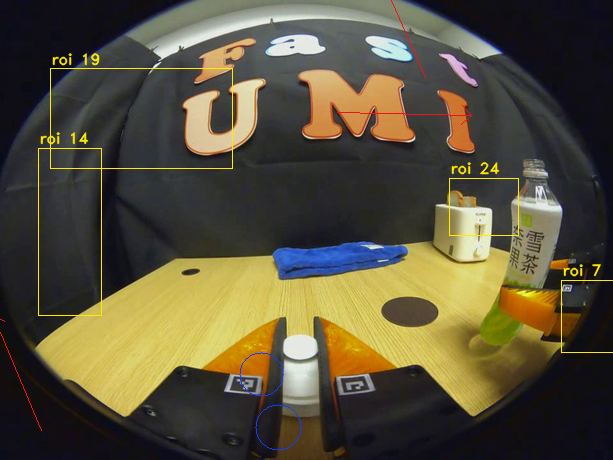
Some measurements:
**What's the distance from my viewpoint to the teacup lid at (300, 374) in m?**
0.082

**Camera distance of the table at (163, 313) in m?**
0.290

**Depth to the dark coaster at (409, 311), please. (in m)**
0.287

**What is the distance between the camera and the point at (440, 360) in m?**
0.157

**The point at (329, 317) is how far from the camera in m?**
0.312

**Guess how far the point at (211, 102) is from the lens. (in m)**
0.539

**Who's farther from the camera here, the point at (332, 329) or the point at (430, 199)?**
point at (430, 199)

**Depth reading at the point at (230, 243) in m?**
0.662

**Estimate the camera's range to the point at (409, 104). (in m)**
0.523

